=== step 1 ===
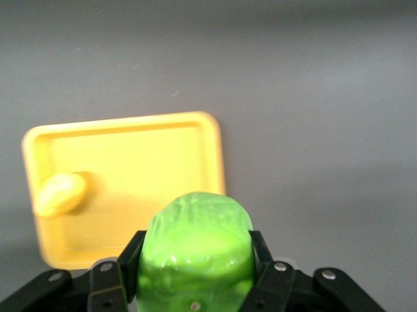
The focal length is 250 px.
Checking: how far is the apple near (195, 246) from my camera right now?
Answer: Approx. 124 millimetres.
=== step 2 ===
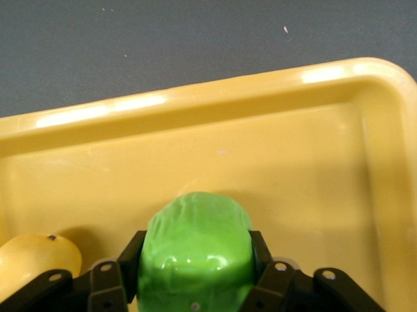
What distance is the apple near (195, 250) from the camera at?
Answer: Approx. 124 millimetres.
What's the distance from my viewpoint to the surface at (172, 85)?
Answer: Approx. 187 millimetres.
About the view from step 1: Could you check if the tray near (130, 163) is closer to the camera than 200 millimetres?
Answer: No.
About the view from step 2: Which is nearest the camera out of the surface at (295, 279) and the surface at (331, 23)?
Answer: The surface at (295, 279).
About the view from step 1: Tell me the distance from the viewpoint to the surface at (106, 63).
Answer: Approx. 431 millimetres.
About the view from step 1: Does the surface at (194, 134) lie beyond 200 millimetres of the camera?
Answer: Yes.
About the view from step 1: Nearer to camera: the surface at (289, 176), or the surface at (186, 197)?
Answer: The surface at (186, 197).
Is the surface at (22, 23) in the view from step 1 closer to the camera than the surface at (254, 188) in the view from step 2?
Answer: No.
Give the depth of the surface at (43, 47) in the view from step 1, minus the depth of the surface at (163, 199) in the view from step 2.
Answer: 239 millimetres.
